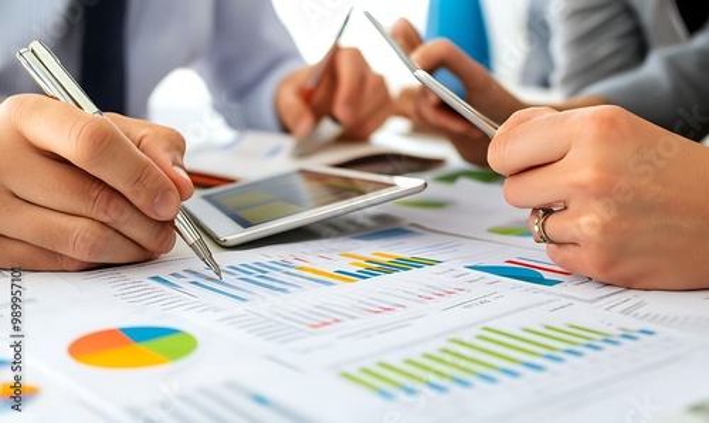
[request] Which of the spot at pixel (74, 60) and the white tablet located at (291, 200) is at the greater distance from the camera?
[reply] Farther: the spot at pixel (74, 60)
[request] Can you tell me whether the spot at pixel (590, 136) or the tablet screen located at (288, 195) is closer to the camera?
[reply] The spot at pixel (590, 136).
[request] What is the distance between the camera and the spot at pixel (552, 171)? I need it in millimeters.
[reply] Looks like 722 mm.
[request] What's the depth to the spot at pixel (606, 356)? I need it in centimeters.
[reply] Approximately 60.4 cm.
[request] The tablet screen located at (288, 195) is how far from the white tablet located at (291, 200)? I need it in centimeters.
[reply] Close to 2.1 cm.
